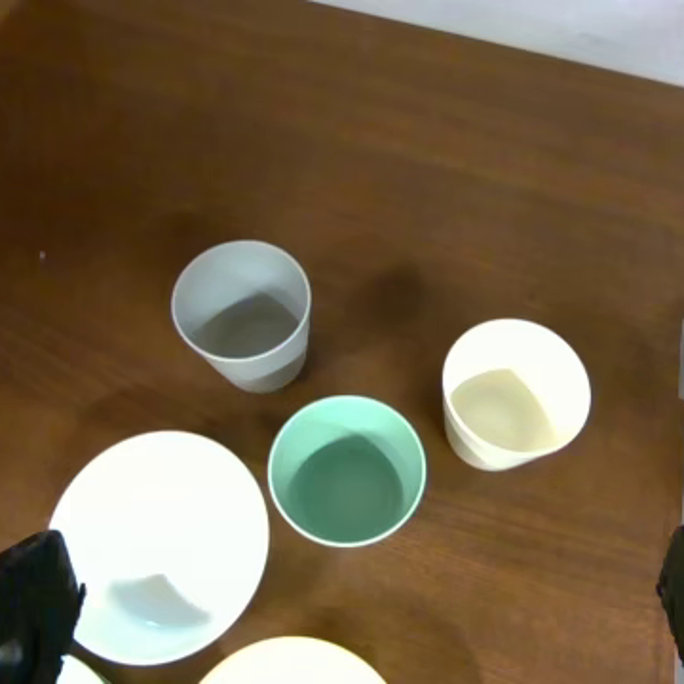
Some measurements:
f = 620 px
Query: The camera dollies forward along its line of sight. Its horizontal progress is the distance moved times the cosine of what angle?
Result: 65°
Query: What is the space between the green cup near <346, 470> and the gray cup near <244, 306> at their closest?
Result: 3.5 cm
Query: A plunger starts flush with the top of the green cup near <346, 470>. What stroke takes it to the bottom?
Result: 7.6 cm
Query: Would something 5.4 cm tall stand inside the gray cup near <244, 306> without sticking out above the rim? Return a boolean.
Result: true
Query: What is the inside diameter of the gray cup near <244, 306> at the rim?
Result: 7.1 cm
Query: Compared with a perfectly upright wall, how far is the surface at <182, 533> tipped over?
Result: 81°
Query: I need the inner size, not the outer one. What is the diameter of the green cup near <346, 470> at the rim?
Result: 7.1 cm
